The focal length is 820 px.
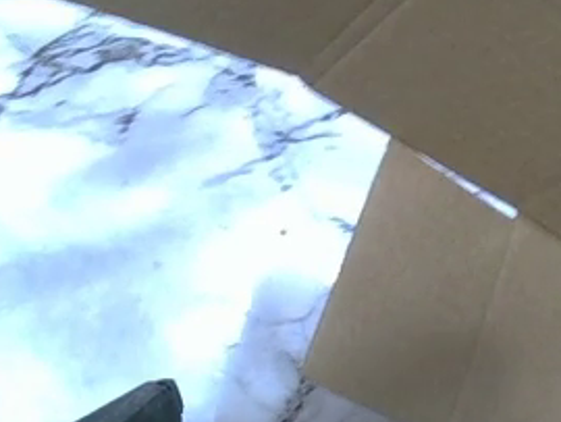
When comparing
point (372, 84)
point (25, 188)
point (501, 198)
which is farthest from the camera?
point (25, 188)

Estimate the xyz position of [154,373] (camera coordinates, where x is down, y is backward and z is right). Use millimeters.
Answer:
(40, -203, -30)

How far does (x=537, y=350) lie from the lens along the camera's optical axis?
192 mm

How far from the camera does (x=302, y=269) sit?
8.72 inches

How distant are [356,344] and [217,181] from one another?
7.3 centimetres

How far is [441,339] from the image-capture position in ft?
0.586

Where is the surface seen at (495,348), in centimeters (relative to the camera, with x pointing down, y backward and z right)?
(3.2, -18.6, 5.1)

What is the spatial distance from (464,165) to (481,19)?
4.4 cm

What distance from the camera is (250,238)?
0.724 feet

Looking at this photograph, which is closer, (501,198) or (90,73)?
(501,198)

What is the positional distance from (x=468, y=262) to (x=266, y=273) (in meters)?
0.058

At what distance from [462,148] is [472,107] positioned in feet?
0.047

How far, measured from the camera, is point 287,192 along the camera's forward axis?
0.746 feet

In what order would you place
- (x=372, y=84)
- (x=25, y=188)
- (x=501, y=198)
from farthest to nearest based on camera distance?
(x=25, y=188)
(x=501, y=198)
(x=372, y=84)

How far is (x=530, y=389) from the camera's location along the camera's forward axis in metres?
0.191

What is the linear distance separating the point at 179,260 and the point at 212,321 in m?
0.017

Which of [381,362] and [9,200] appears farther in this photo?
[9,200]

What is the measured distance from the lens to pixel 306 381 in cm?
21.2

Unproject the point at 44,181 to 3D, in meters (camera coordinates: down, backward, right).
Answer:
(-0.006, -0.212, -0.056)

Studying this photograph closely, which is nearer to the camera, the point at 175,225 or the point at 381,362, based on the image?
the point at 381,362

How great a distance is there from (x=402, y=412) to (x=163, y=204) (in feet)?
0.276

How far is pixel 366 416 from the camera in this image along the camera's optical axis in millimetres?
213

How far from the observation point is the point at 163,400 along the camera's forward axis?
0.477 feet
